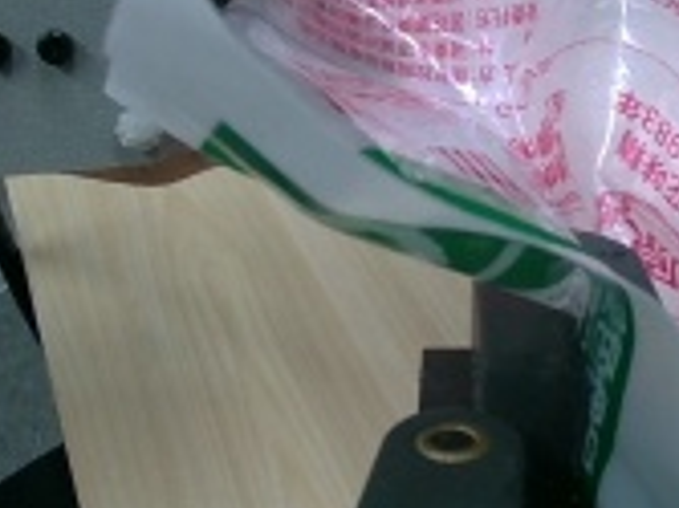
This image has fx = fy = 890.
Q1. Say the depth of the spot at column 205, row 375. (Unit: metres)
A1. 0.329 metres.

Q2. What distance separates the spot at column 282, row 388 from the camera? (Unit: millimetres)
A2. 314 millimetres.

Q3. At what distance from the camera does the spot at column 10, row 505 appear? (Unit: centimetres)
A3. 41.0 centimetres.

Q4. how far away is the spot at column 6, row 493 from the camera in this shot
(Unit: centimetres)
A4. 42.1 centimetres.

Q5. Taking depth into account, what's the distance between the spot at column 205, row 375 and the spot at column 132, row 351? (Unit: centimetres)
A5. 3.6 centimetres.

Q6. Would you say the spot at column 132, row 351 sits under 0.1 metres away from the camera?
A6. No.

